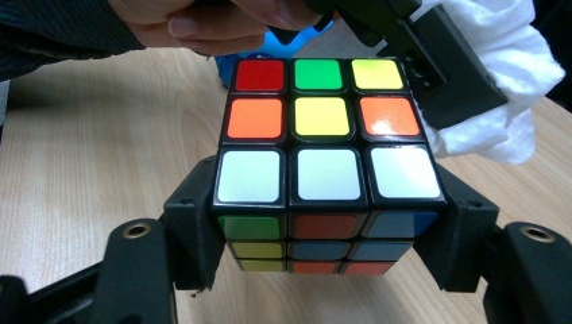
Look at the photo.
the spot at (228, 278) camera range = 16.6 cm
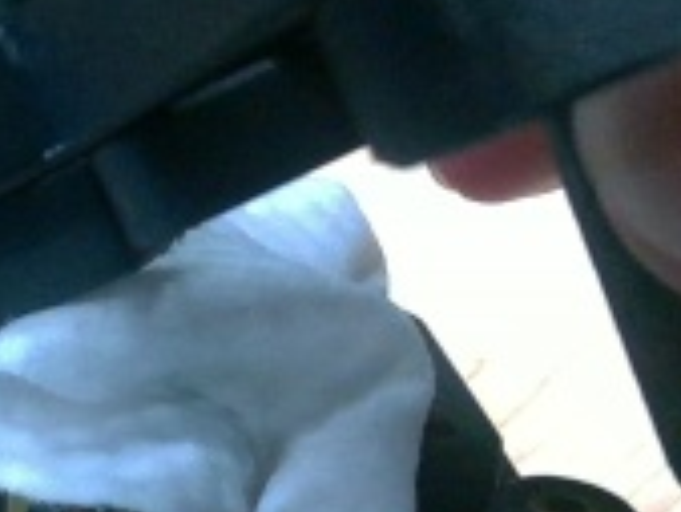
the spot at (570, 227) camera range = 29.6 cm
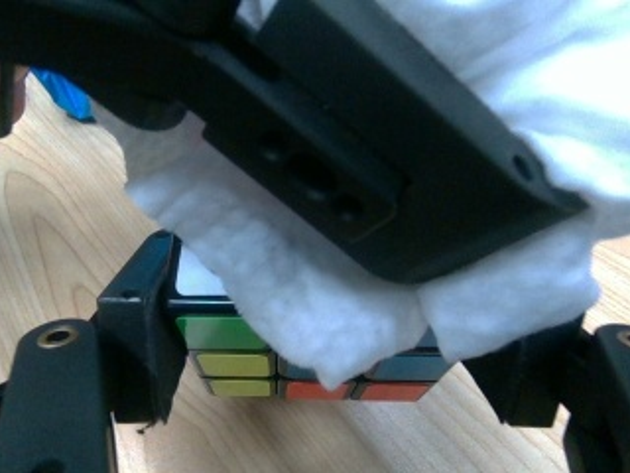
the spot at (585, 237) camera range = 4.0 cm
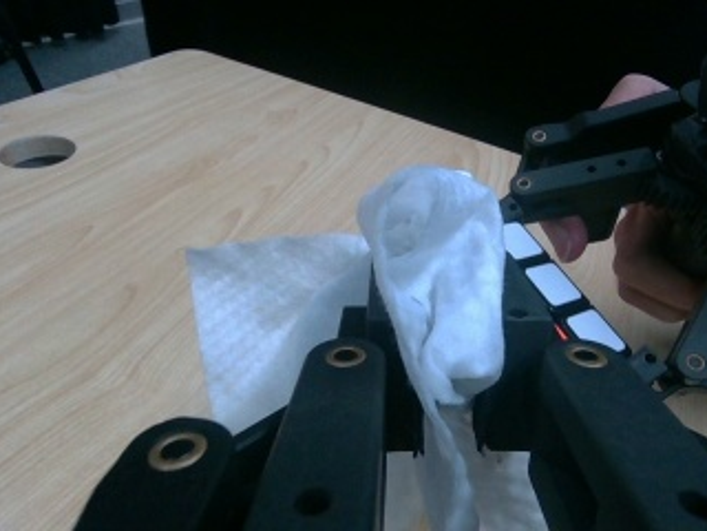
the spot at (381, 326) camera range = 8.2 cm
